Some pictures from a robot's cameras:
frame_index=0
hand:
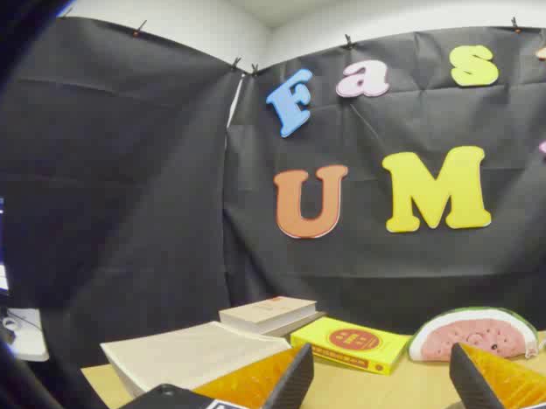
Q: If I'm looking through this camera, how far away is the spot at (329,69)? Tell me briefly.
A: 1221 mm or so.
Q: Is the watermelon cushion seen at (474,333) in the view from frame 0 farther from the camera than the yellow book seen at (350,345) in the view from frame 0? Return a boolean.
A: false
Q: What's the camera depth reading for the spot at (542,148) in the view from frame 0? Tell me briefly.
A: 581 mm from the camera.
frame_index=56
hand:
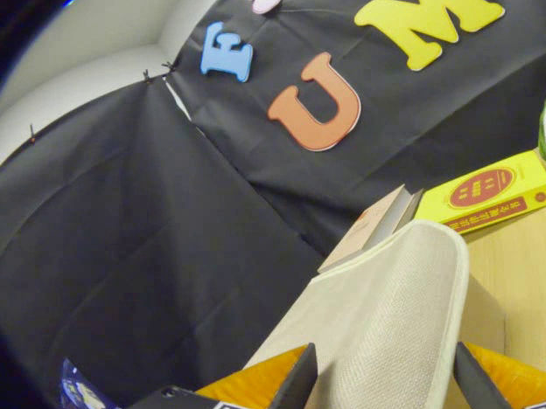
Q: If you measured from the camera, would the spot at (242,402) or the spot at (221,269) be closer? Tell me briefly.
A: The spot at (242,402), I think.
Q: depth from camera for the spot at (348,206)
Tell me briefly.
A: It's roughly 949 mm from the lens.
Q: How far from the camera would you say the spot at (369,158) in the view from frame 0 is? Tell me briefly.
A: Roughly 995 mm.
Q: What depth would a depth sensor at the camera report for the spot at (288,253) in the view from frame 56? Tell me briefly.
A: I'd estimate 1083 mm.
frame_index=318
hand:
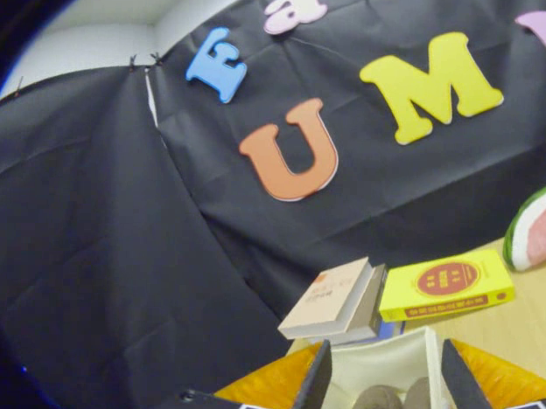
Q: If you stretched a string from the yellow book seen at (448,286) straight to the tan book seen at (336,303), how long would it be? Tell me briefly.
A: My estimate is 236 mm.
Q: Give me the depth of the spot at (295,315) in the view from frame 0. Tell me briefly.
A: It's roughly 793 mm from the lens.
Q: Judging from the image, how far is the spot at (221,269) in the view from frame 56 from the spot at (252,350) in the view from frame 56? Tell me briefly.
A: Around 353 mm.
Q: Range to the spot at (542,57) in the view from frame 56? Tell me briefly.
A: Looks like 373 mm.
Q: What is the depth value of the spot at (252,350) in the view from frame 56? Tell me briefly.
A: That's 918 mm.
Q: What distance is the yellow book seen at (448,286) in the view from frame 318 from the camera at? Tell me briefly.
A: The yellow book seen at (448,286) in the view from frame 318 sits about 440 mm away.
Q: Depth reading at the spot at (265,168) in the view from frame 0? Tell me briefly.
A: Its depth is about 1306 mm.
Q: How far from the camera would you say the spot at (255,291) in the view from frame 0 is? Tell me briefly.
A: About 1205 mm from the camera.
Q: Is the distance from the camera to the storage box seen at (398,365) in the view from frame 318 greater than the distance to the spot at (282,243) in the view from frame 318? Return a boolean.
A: false
